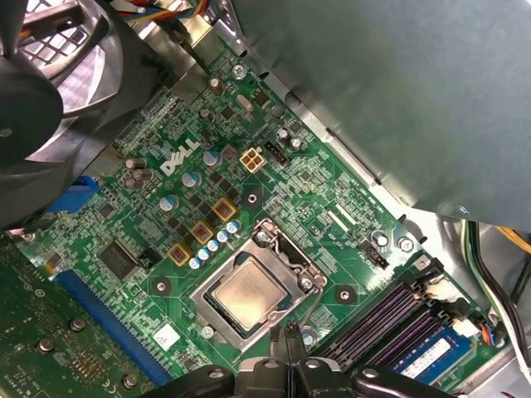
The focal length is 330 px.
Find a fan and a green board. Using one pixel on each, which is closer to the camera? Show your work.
Fan: pixel (60, 155), depth ≈ 13.6 cm
Green board: pixel (312, 196), depth ≈ 18.4 cm
Depths: 13.6 < 18.4
Answer: fan
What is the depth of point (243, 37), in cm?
17.9
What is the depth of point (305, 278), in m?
0.184
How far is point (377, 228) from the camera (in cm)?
18.2
